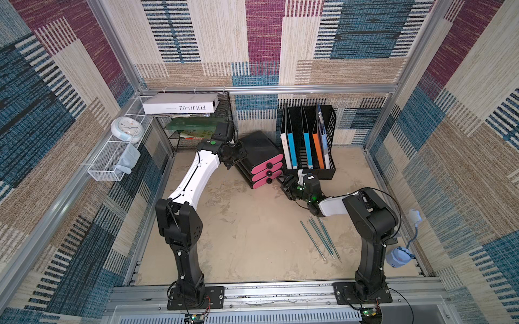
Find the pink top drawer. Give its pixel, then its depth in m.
(267, 164), 0.947 m
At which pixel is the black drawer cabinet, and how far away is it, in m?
(260, 159), 0.946 m
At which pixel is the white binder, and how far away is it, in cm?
(285, 144), 90.4 cm
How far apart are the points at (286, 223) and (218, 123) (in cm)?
53.4
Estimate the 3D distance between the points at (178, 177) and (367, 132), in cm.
110.1
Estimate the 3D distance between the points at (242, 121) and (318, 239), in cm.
71.1
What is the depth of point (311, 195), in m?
0.799
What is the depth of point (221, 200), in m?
1.013
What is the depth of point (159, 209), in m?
0.493
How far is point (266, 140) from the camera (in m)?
1.022
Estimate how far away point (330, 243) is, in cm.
87.0
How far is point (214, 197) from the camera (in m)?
1.025
